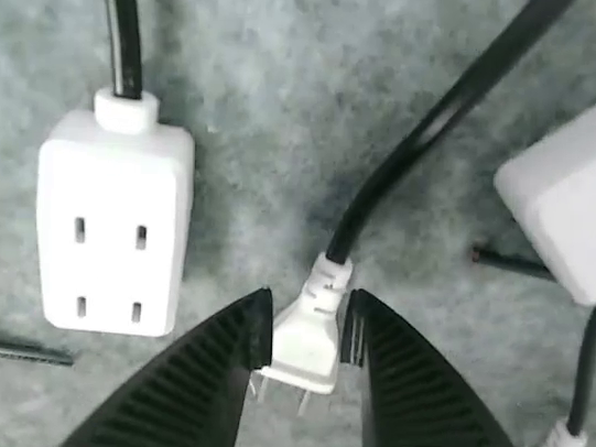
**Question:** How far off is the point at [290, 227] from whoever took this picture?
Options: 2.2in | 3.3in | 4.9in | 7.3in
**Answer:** 4.9in

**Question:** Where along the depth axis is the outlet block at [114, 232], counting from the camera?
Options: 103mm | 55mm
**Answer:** 103mm

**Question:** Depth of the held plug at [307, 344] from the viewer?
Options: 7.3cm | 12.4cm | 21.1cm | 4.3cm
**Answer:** 12.4cm

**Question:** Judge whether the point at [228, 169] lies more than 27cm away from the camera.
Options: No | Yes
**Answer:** No

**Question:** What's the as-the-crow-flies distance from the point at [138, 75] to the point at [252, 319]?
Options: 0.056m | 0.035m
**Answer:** 0.056m

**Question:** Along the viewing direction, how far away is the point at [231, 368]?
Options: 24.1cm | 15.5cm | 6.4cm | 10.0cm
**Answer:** 10.0cm

